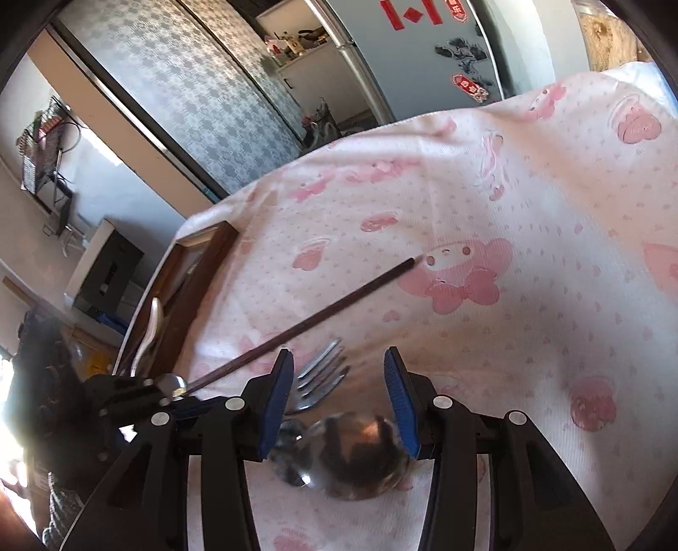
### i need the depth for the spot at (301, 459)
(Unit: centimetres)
10.7 cm

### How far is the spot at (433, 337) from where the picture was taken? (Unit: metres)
0.125 m

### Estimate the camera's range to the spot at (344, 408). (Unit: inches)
5.1 in

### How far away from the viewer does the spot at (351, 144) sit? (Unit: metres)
0.286 m

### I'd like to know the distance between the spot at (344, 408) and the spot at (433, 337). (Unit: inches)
2.4 in

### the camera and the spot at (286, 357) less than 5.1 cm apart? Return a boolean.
False

